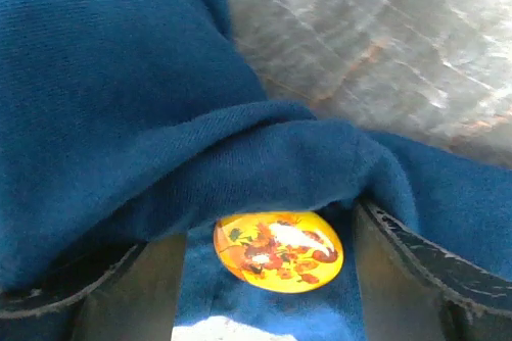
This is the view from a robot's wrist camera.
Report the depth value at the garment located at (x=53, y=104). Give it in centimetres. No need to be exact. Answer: About 9cm.
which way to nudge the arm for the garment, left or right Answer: Left.
